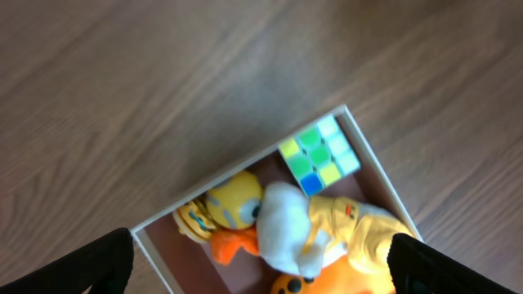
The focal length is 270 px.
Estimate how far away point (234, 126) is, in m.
0.29
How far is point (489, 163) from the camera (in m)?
0.29
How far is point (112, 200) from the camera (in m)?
0.29
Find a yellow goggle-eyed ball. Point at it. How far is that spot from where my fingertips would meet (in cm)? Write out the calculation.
Where the fingertips would meet: at (259, 241), depth ≈ 9.5 cm
Yellow goggle-eyed ball: at (233, 201), depth ≈ 23.7 cm
Ahead = object depth - fingertip depth = 23.7 - 9.5 = 14.2 cm
Right of the fingertips ≈ -2.5 cm
Down from the fingertips ≈ 1.4 cm
Straight-line distance = √(ahead² + right² + down²) = √(14.2² + (-2.5)² + 1.4²) = 14.5 cm
